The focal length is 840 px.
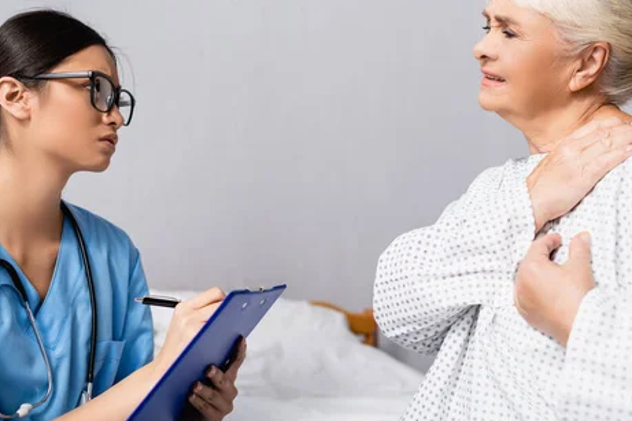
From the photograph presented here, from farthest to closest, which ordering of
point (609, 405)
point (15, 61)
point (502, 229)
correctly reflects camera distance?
point (15, 61)
point (502, 229)
point (609, 405)

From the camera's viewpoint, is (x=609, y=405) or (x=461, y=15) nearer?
(x=609, y=405)

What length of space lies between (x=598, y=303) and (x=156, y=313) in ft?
5.15

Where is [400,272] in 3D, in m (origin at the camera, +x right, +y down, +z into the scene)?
(0.13, 0.10, 1.31)

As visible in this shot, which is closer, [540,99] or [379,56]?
[540,99]

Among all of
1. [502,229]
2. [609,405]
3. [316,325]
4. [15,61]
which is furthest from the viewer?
[316,325]

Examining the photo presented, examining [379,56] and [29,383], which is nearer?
[29,383]

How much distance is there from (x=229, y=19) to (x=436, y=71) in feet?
2.49

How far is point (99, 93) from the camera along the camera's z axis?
150 cm

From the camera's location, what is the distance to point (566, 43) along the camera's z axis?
131cm

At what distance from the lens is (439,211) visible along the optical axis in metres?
2.97

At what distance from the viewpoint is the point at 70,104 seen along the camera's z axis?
1486mm

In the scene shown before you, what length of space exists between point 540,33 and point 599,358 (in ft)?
1.76

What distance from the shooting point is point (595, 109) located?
138 cm

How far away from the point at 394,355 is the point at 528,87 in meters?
1.77

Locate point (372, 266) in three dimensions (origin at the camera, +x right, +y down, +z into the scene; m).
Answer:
(0.19, 0.19, 2.88)

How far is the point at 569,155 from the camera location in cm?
125

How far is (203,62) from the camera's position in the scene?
2.64 meters

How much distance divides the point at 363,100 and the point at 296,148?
0.29 metres

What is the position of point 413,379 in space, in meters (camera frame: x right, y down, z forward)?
(0.27, 0.46, 2.32)

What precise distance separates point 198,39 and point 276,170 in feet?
1.61

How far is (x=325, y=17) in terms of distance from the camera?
281 centimetres

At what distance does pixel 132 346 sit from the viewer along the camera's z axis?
1677 mm
